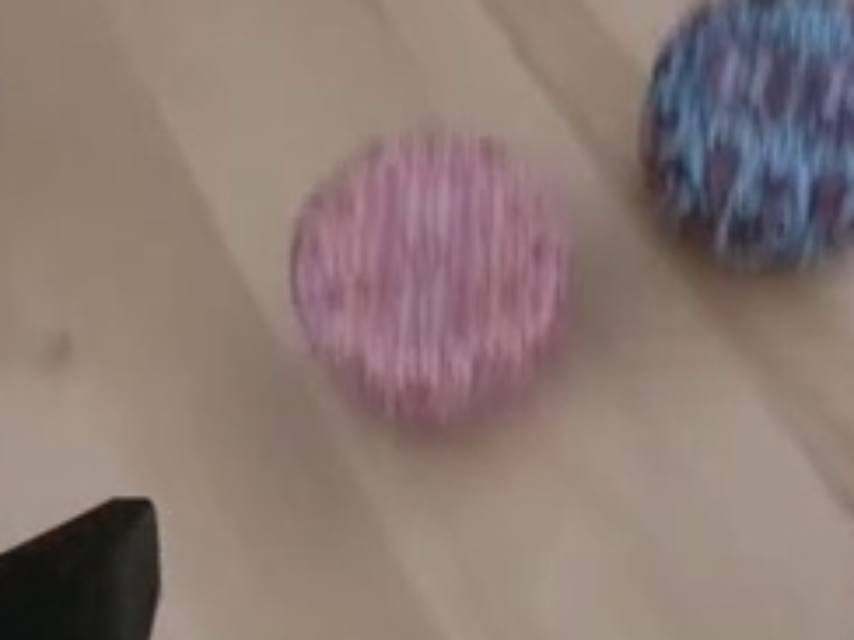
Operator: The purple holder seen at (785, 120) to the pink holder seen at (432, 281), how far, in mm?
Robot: Just about 85 millimetres.
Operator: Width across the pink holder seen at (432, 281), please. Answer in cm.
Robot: That'd be about 6.1 centimetres.
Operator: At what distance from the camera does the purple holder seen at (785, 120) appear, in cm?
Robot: The purple holder seen at (785, 120) sits about 24.8 centimetres away.
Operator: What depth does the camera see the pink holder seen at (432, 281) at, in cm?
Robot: 24.7 centimetres or so.
